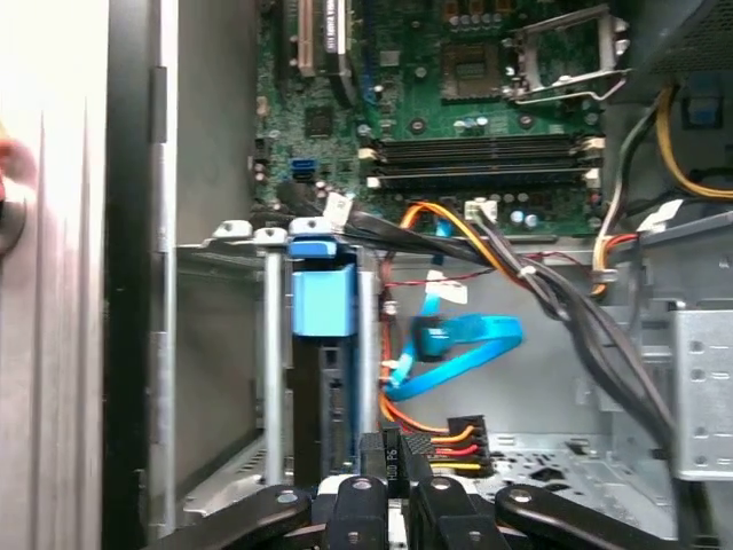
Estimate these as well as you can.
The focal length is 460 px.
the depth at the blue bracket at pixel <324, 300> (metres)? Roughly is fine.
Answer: It's about 0.18 m away.
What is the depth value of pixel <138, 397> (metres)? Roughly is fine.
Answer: I'd say 0.17 m.
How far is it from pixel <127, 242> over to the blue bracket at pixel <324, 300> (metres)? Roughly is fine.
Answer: Around 0.08 m.
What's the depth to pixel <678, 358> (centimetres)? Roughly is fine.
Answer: Maybe 16 cm.
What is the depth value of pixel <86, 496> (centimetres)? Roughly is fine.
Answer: About 36 cm from the camera.
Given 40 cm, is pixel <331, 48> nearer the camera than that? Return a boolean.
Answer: true
